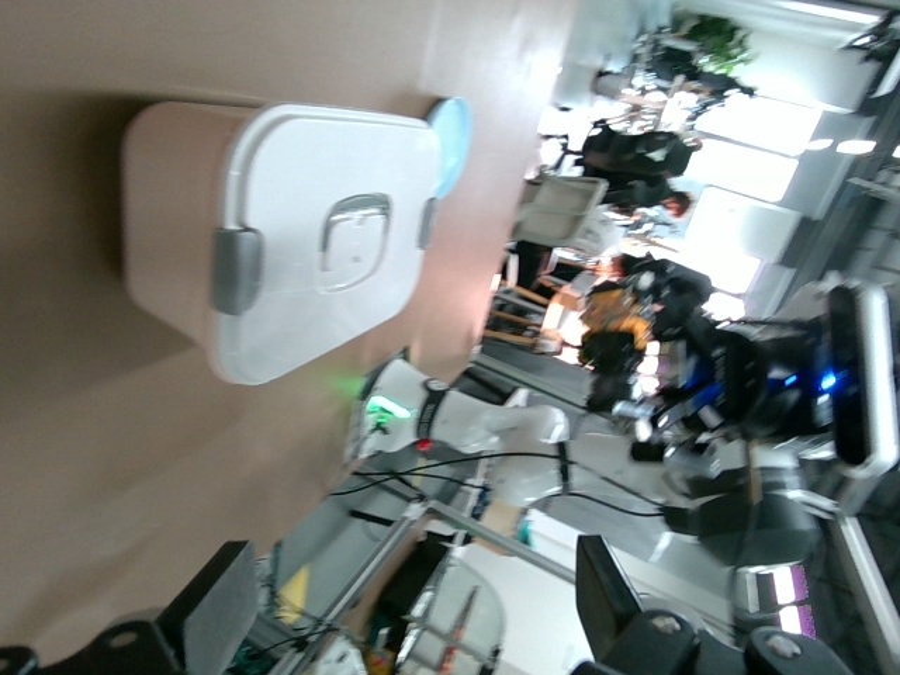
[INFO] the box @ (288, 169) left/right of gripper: Left.
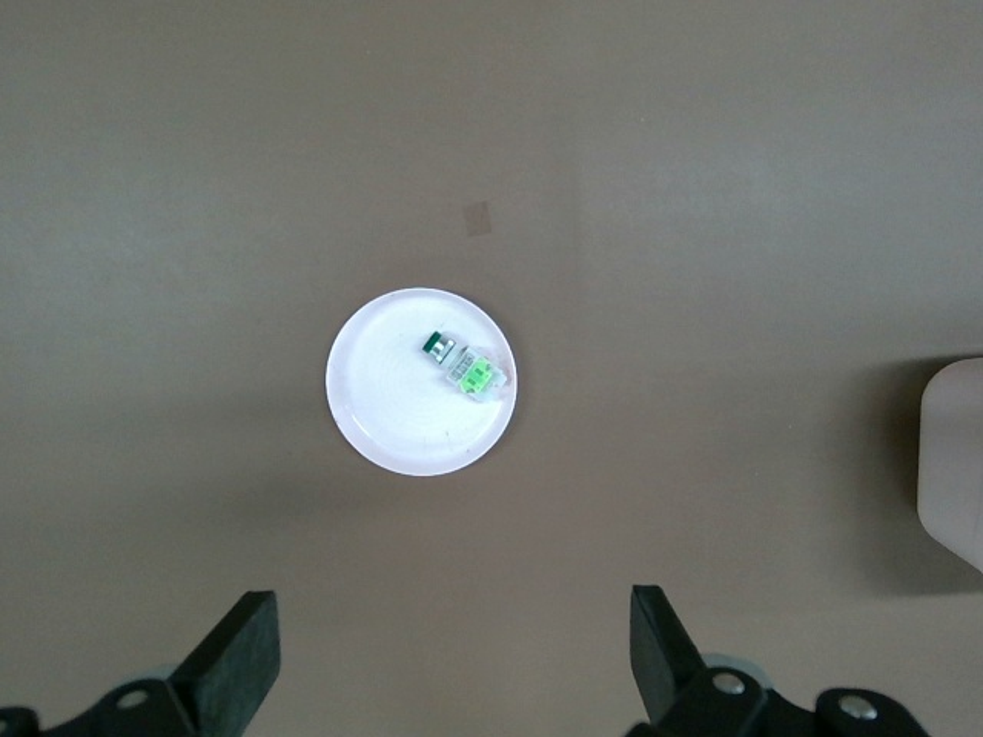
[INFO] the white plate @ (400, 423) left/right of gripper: Left.
